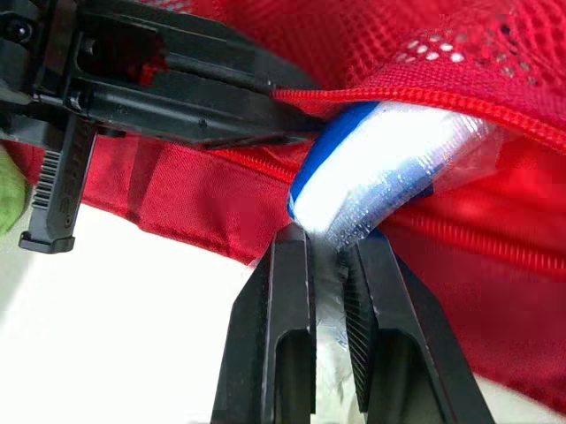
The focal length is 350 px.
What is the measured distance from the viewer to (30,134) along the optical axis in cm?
9.4

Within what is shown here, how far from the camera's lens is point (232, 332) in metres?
0.062

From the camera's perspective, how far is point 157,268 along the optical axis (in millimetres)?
154

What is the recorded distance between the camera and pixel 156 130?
0.300 ft

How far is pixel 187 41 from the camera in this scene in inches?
3.50

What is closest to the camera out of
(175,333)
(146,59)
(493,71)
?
(493,71)

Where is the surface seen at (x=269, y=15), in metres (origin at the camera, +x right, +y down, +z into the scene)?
(-0.006, -0.066, 0.117)

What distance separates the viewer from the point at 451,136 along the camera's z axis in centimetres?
7.1

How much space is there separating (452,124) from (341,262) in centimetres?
3.8

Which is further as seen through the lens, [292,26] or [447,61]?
[292,26]

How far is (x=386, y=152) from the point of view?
7.4cm

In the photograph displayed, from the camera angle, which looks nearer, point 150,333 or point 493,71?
point 493,71

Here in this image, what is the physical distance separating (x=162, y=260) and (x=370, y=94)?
119 millimetres

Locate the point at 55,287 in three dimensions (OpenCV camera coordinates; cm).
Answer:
(-11.6, 3.9, 17.3)

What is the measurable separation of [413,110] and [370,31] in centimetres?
4.7

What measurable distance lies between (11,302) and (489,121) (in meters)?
0.225

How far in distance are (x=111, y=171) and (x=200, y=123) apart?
0.092 metres

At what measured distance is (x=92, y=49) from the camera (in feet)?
0.286

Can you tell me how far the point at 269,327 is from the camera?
60mm

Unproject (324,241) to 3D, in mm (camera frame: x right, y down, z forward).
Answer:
(9, 7, 81)

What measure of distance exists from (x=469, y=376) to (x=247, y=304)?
4.0 centimetres

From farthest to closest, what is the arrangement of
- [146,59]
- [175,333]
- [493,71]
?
[175,333] > [146,59] > [493,71]

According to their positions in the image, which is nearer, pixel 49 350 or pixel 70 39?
pixel 70 39
